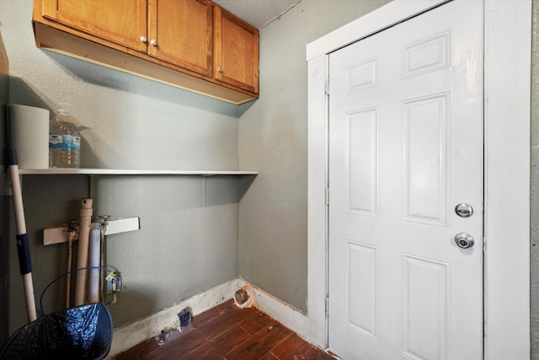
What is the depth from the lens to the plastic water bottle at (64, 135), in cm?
117.4
